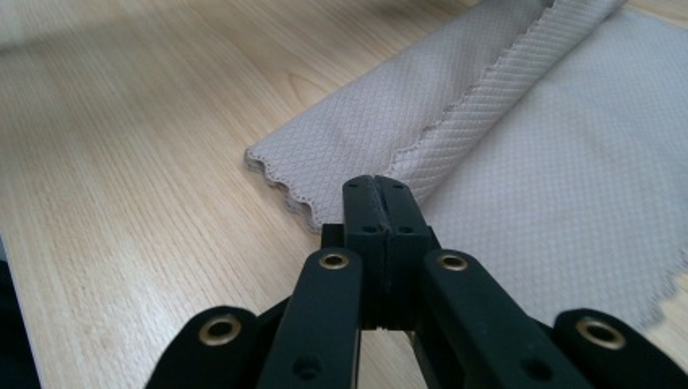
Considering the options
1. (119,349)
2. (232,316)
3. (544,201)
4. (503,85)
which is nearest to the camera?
(232,316)

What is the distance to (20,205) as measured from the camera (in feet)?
0.464

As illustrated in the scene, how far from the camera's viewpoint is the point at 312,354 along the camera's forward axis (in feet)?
0.165

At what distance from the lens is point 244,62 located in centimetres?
19.3

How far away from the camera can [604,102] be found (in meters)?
0.176

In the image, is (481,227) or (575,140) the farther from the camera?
(575,140)

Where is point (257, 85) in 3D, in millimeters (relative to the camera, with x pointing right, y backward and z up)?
(-45, -182, 57)

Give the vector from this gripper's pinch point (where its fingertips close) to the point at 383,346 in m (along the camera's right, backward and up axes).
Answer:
(0.004, 0.002, -0.041)

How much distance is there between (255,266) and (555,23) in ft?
0.636

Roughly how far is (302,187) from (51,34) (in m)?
0.200

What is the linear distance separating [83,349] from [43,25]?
0.208m

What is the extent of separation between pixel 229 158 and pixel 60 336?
85mm

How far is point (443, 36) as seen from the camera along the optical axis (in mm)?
189

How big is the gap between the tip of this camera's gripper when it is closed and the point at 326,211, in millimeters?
17

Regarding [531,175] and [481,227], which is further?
[531,175]

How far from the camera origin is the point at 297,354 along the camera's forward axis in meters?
0.050

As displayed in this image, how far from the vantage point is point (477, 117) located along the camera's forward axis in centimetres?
15.6

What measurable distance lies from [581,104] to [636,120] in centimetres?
2.5

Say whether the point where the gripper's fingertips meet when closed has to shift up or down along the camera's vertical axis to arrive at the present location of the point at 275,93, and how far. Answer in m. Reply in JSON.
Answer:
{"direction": "up", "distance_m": 0.058}

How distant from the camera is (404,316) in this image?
79mm

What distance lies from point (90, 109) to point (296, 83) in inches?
4.01

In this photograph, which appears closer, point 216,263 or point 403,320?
point 403,320

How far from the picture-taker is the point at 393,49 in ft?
0.655

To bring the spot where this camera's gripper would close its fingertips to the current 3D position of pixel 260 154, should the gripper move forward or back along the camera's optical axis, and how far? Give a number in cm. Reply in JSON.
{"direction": "forward", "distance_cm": 3.4}

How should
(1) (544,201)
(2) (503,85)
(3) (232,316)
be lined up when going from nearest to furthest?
(3) (232,316) < (1) (544,201) < (2) (503,85)

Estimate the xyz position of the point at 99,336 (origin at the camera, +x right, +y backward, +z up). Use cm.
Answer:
(-7.9, -11.3, -4.6)

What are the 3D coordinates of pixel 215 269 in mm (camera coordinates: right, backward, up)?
(-46, -126, -27)
